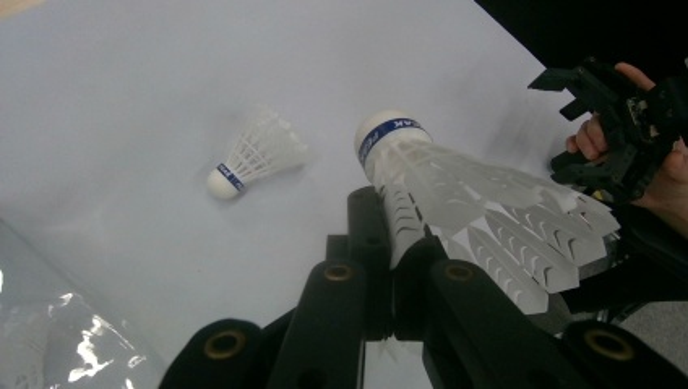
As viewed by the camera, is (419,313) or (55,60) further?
(55,60)

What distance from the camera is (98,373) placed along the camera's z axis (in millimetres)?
227

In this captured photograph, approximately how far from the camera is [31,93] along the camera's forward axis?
0.263m

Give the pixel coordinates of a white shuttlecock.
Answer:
(453,201)

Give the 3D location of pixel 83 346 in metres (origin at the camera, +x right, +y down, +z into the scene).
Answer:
(-0.171, 0.100, 0.229)

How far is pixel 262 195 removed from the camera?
0.988ft

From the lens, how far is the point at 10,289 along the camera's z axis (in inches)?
8.86

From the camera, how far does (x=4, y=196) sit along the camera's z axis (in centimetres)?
23.9

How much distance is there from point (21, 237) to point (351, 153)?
10.17 inches

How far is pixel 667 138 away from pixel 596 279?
0.354 meters

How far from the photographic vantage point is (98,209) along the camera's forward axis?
0.837 ft

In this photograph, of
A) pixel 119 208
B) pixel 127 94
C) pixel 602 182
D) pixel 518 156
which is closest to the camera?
pixel 119 208

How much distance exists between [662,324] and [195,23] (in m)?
1.721

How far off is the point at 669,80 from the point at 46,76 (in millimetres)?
517

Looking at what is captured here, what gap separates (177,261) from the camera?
0.263m

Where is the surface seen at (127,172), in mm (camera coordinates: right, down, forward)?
(-167, -17, 269)

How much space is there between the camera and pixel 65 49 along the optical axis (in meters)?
0.280

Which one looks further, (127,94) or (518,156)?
(518,156)
